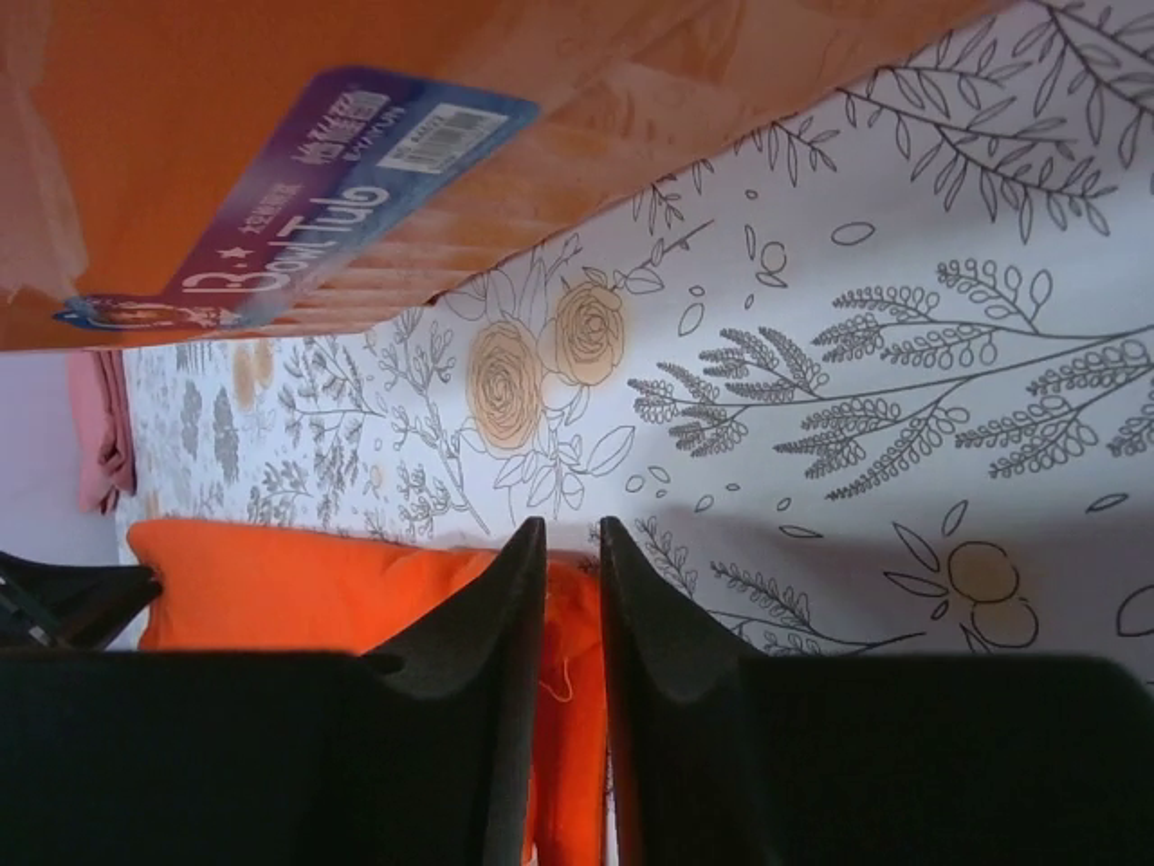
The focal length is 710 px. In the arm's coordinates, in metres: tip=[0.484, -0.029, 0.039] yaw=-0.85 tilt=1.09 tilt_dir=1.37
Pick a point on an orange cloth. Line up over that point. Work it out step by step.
Orange cloth: at (246, 587)
Where the gripper would land: (658, 516)
Gap right in the image ≈ -0.330 m
Gap up in the image ≈ -0.091 m
Image right, in the arm's axes = (cos(yaw), sin(yaw)) = (cos(-0.85), sin(-0.85)) = (0.660, -0.751)
Image up, in the arm's axes = (-sin(yaw), cos(yaw)) = (0.751, 0.660)
Move = gap right × image right + gap up × image up = -0.330 × (0.660, -0.751) + (-0.091) × (0.751, 0.660) = (-0.286, 0.188) m
Target = tip + move = (0.484, -0.029) + (-0.286, 0.188) = (0.198, 0.159) m
Distance to move = √((-0.286)² + 0.188²) = 0.342 m
Lined up before moving (within 0.02 m)? 0.342 ≥ 0.02, so no
